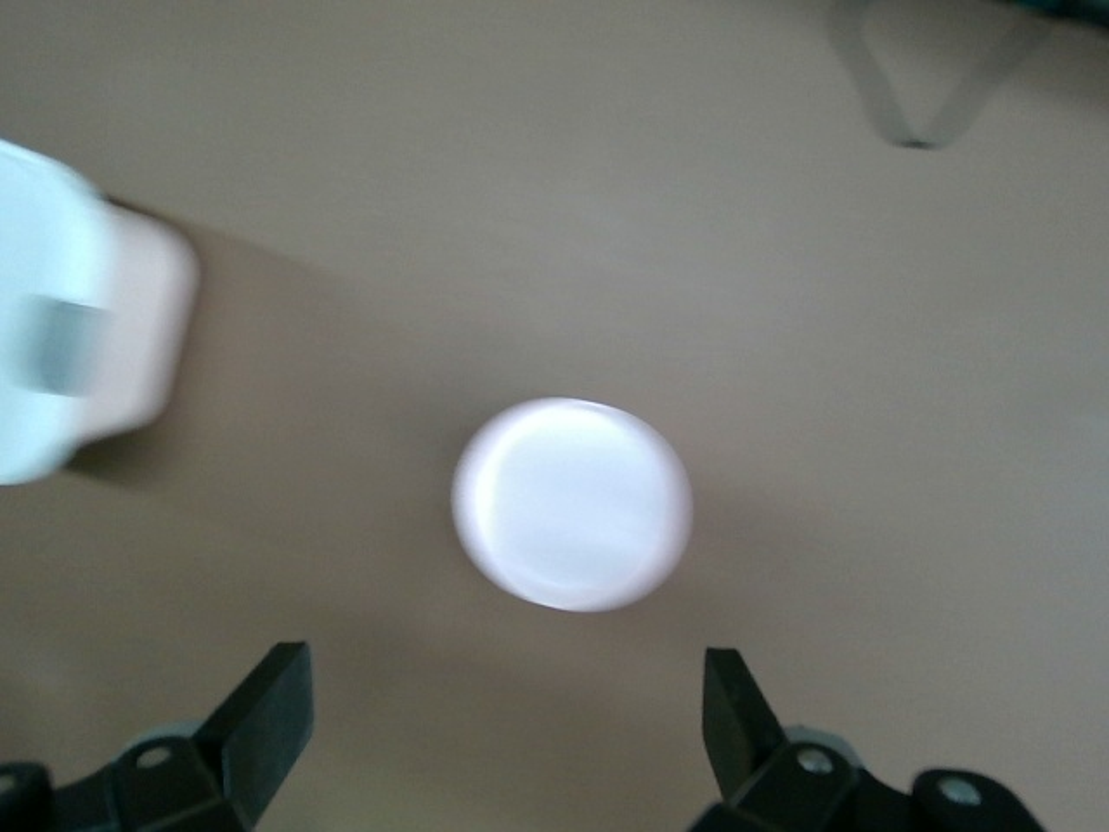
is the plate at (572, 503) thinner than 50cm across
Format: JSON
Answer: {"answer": true}
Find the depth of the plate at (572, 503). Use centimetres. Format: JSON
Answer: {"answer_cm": 59.4}
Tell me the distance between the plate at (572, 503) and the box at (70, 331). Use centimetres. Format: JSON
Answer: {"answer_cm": 39.8}
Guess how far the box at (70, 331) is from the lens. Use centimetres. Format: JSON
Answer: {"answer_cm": 45.8}
